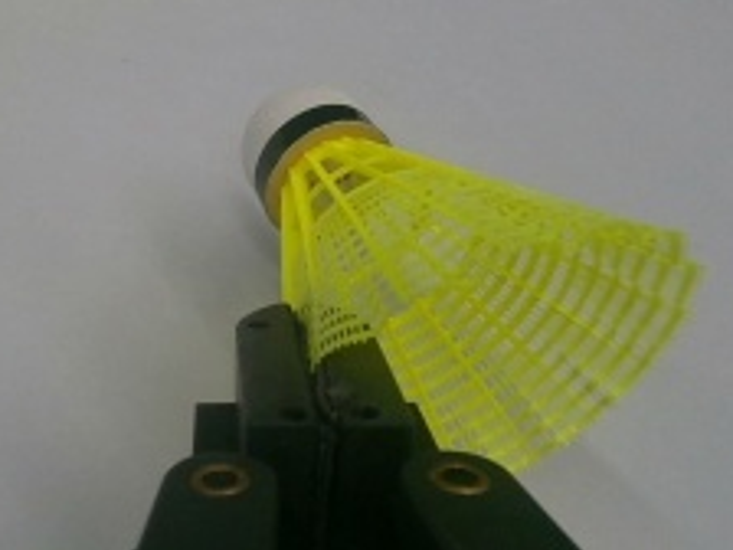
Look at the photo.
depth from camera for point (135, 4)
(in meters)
Approx. 0.192 m.
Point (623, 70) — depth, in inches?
Approx. 10.3 in.
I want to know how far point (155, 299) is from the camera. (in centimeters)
Approx. 14.3 cm.
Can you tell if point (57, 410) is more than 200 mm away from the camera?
No.
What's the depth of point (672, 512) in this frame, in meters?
Approx. 0.163 m.
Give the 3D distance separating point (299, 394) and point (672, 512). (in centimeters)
Approx. 11.5 cm.
